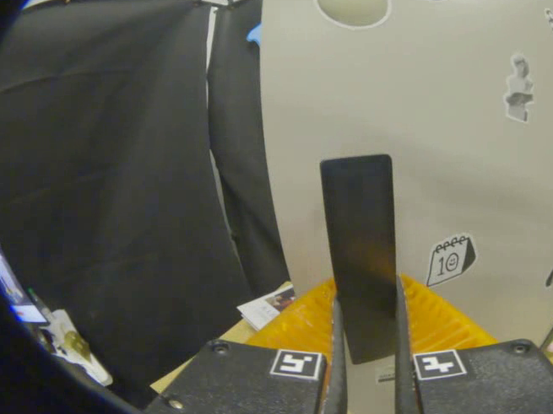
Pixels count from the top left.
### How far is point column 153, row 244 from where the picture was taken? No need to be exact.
The camera is 102 centimetres from point column 153, row 244.

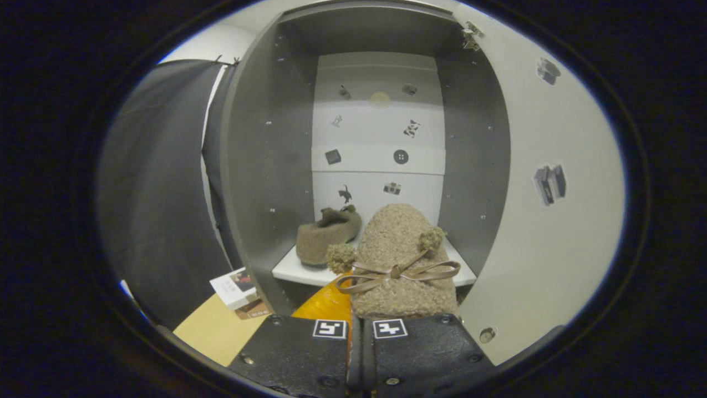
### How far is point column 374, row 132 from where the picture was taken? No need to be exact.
The camera is 42 centimetres from point column 374, row 132.

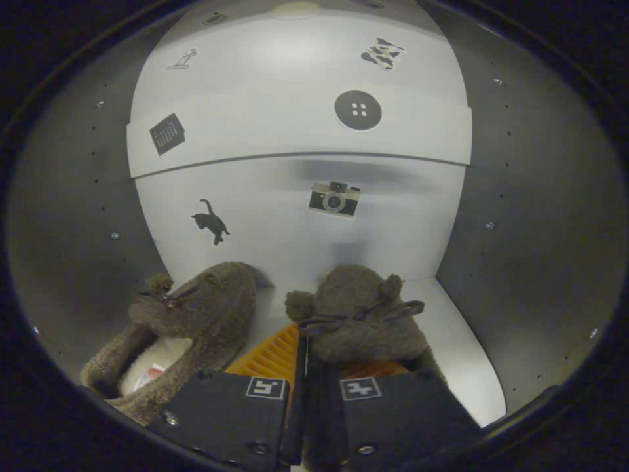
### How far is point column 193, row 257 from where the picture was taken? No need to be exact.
The camera is 20 centimetres from point column 193, row 257.

